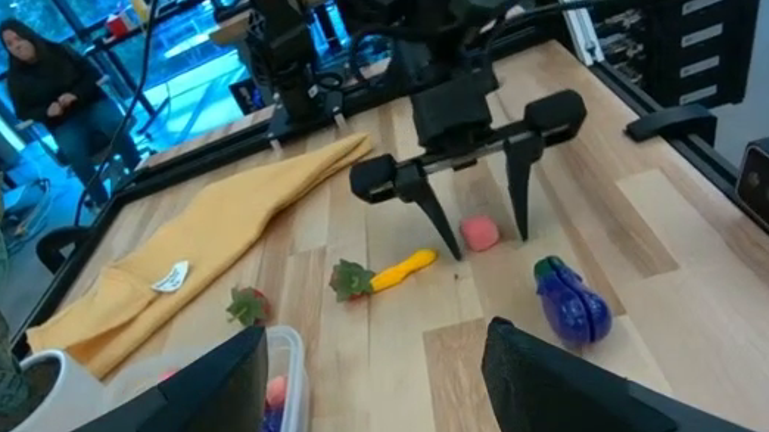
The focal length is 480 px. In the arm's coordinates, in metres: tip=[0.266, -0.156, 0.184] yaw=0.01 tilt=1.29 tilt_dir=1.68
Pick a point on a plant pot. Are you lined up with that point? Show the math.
Plant pot: at (65, 401)
Going straight down, the gripper lands: below the picture
Error right in the picture ≈ -0.284 m
Error up in the picture ≈ 0.158 m
Picture right, in the arm's axes = (cos(yaw), sin(yaw)) = (cos(0.01), sin(0.01)) = (1.000, 0.010)
Picture up, in the arm's axes = (-sin(yaw), cos(yaw)) = (-0.010, 1.000)
Move = error right × picture right + error up × picture up = -0.284 × (1.000, 0.010) + 0.158 × (-0.010, 1.000) = (-0.286, 0.155) m
Target = tip + move = (0.266, -0.156) + (-0.286, 0.155) = (-0.020, -0.001) m
Length of the move = √((-0.286)² + 0.155²) = 0.325 m
Lined up (within 0.02 m)? 0.325 ≥ 0.02, so no
